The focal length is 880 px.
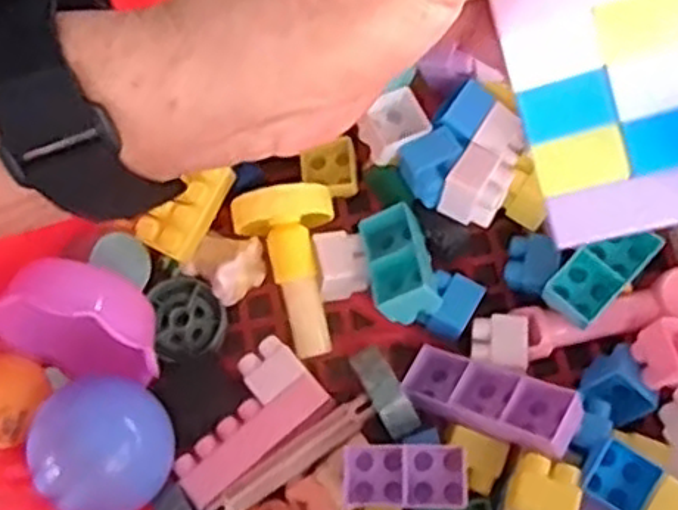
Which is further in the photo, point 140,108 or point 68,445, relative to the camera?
point 68,445

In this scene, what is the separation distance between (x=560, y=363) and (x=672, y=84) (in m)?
0.189

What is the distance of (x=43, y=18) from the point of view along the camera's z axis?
21.1cm

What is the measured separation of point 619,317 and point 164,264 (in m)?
0.199

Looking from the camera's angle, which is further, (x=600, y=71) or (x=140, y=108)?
(x=600, y=71)

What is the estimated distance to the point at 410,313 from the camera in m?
0.372

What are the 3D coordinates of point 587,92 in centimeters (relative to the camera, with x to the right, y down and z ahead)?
(6.5, -4.2, 23.2)

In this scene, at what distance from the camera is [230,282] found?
0.382 m

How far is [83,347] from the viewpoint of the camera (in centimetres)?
38.5

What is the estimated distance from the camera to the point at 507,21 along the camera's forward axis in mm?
231

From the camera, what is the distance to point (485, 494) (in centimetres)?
36.0

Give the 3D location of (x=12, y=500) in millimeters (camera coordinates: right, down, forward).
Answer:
(-122, 92, 325)

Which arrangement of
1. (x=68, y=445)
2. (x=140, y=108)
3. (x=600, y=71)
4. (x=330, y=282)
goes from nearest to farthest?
(x=140, y=108), (x=600, y=71), (x=68, y=445), (x=330, y=282)

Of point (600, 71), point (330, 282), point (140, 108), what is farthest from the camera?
point (330, 282)

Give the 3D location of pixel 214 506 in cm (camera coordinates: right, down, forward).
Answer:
(-5.1, 10.3, 35.8)

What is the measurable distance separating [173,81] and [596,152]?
112 mm

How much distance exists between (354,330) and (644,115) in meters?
0.195

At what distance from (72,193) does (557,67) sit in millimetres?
130

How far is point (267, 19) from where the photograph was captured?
0.658ft

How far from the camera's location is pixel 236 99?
0.208m

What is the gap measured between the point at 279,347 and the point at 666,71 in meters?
0.202

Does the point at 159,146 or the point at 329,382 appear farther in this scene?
the point at 329,382

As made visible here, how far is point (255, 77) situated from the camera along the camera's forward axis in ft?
0.672
